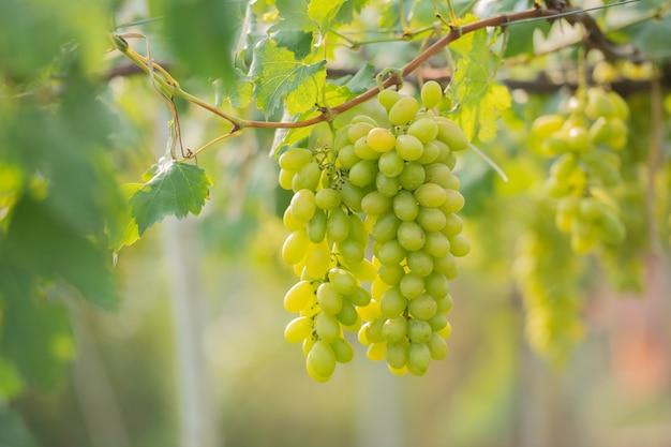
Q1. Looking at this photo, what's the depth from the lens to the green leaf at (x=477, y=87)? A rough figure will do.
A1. Approximately 0.87 metres.

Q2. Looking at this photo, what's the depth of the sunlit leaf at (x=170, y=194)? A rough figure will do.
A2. Approximately 0.80 metres.

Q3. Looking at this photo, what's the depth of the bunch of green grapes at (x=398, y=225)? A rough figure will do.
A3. Approximately 0.77 metres.

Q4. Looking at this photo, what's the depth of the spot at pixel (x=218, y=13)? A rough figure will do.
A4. Approximately 0.57 metres.

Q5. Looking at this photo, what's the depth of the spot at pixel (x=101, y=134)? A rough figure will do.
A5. Approximately 0.59 metres.

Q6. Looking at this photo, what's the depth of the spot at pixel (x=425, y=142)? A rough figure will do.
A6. Approximately 0.77 metres.

